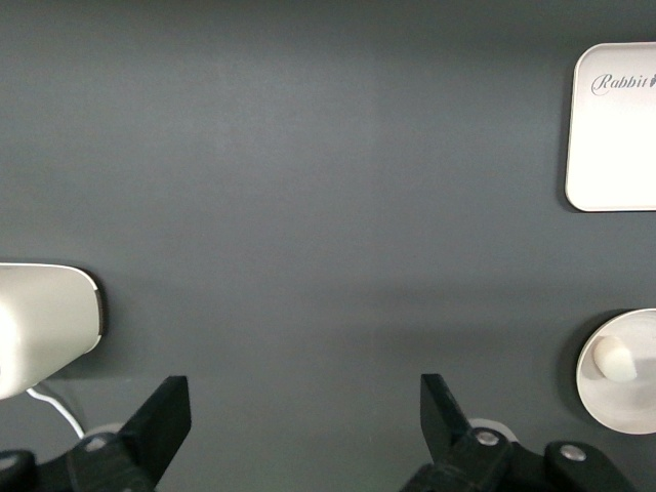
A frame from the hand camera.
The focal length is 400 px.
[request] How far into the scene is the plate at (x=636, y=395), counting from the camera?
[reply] 60.1 cm
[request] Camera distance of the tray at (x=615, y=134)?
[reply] 54.3 cm
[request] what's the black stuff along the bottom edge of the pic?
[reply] The gripper's fingers
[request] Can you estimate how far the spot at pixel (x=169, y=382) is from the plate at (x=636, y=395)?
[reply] 71.6 cm
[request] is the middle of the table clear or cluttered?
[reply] The middle of the table is clear.
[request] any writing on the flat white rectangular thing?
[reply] Yes, there's lettering on it
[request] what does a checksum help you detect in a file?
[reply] Corruption or changed data
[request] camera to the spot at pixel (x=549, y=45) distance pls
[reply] 52.8 cm
